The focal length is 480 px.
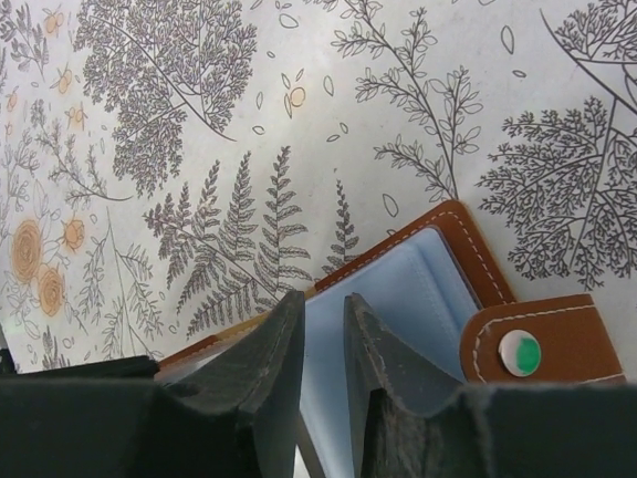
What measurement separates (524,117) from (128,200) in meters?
0.19

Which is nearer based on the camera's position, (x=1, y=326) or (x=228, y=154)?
(x=228, y=154)

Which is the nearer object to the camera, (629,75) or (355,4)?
(629,75)

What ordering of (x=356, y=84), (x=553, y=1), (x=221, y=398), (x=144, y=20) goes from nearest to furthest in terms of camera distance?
(x=221, y=398) → (x=553, y=1) → (x=356, y=84) → (x=144, y=20)

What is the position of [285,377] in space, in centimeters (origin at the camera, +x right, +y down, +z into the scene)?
(-0.7, 2.9, 9.9)

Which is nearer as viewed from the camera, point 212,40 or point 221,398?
point 221,398

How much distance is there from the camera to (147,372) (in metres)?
0.16

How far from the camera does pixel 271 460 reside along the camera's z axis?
7.7cm

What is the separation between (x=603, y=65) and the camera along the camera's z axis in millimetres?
124

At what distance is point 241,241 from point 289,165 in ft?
0.12

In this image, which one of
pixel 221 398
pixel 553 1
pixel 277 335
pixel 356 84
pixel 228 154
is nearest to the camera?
pixel 221 398

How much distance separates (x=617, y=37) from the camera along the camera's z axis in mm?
122

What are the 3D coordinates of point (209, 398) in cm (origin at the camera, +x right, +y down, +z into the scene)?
(-1.6, 2.3, 7.0)

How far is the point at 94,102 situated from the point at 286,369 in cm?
22.7

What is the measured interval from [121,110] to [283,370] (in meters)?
0.20

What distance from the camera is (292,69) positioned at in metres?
0.18

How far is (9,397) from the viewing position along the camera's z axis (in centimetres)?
3.3

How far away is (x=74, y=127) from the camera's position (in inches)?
10.83

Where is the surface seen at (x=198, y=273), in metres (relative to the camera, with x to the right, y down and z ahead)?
(-0.051, 0.015, 0.206)

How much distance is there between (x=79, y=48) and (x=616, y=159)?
0.28m

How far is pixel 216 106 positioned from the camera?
0.21 meters

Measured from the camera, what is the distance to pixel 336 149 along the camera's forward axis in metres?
0.17

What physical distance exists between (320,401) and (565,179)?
0.10 meters
